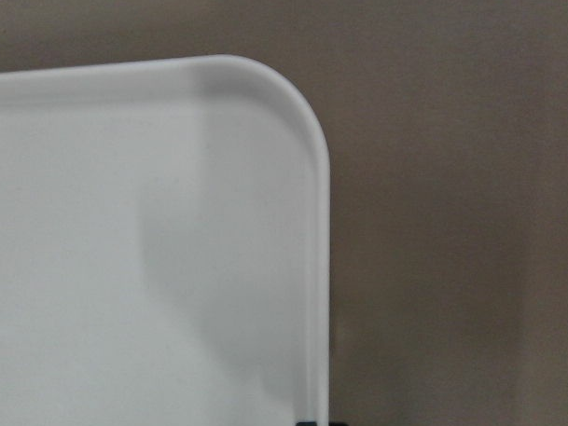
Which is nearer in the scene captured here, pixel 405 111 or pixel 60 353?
pixel 405 111

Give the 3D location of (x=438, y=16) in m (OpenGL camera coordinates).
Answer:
(0.056, 0.071, -0.155)

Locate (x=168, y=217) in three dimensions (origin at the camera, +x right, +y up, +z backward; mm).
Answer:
(-48, -2, -179)

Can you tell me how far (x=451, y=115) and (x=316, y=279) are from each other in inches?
3.22

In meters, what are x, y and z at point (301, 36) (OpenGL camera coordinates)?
(0.007, 0.070, -0.172)

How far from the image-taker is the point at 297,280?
0.173 meters

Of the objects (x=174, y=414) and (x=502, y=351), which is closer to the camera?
(x=502, y=351)

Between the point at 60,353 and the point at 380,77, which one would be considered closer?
the point at 380,77

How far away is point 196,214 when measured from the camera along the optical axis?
177 millimetres

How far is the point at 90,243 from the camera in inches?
7.36

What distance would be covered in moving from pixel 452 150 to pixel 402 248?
0.043 meters

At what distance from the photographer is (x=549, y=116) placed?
150mm

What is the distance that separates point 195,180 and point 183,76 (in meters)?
0.041

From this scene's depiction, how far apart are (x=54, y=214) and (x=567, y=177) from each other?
204 millimetres

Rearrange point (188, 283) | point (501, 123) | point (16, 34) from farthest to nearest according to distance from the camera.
point (16, 34) → point (188, 283) → point (501, 123)

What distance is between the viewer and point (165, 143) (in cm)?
17.6

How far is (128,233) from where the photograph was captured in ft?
0.601

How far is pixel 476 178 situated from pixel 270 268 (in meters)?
0.086

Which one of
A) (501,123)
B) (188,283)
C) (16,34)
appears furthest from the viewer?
(16,34)

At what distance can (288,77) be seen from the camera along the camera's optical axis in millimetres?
176

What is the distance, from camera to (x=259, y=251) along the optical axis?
174mm

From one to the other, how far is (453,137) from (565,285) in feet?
0.225

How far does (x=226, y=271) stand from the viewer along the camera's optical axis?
7.00 inches
